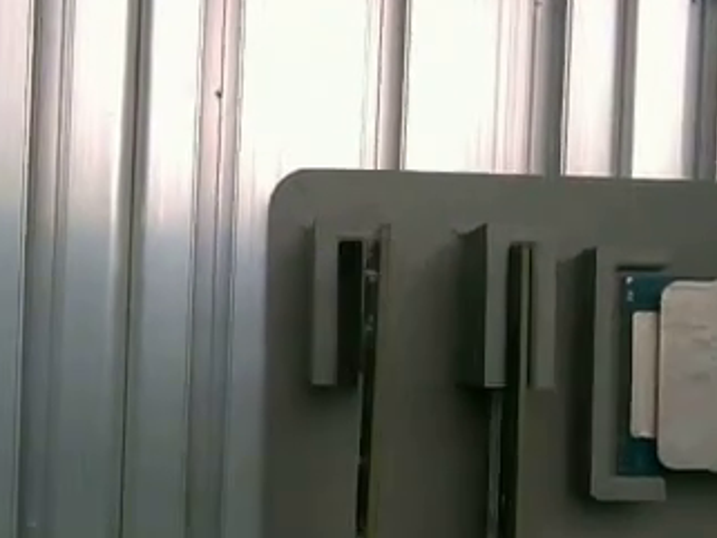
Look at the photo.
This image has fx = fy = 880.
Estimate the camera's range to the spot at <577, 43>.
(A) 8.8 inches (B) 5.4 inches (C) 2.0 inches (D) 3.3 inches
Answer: A
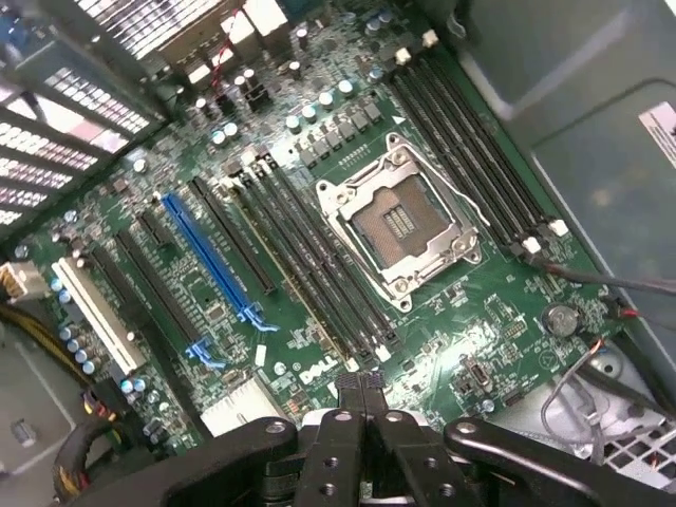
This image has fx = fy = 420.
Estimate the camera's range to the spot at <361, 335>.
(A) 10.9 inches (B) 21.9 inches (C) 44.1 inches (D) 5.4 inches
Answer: A
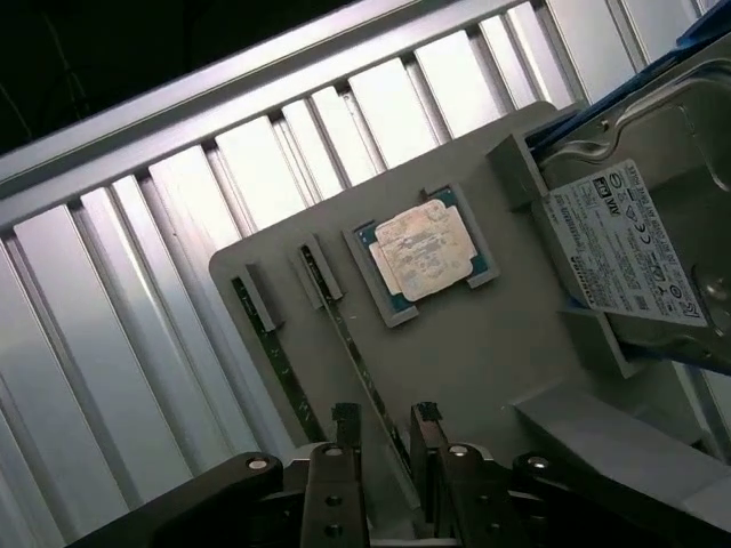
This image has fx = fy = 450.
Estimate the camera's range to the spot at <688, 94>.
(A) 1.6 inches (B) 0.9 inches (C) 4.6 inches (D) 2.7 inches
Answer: C
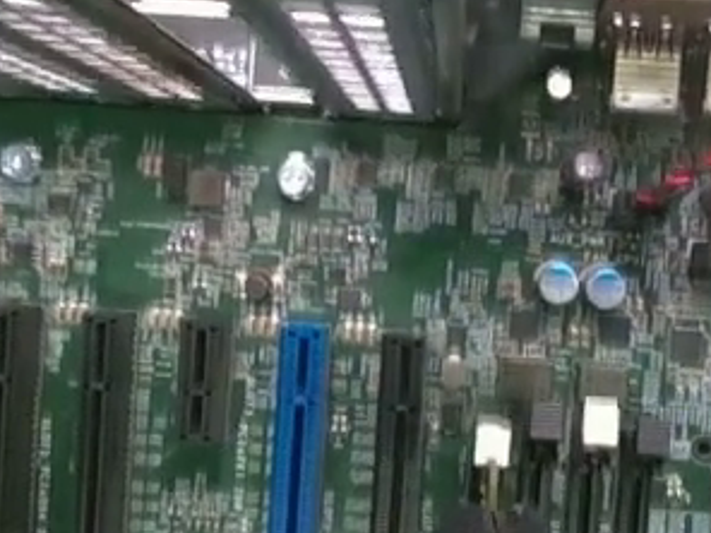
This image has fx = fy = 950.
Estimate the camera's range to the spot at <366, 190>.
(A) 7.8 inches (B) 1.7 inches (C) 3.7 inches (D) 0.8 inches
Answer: A
